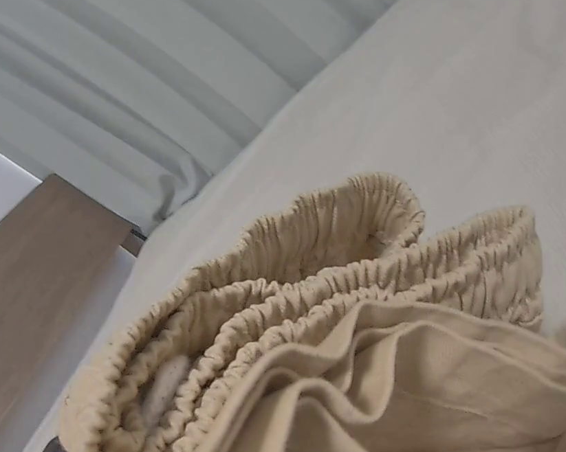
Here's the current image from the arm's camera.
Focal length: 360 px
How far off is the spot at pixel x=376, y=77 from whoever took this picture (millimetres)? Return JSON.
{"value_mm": 574}
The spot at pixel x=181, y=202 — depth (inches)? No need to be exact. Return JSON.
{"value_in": 47}
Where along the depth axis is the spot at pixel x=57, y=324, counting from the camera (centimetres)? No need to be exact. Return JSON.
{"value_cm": 87}
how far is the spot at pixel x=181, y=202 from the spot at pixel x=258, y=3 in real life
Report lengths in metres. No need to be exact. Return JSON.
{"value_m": 0.66}
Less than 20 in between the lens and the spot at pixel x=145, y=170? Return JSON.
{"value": false}
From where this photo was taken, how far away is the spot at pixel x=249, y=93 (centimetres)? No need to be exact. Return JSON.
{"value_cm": 98}
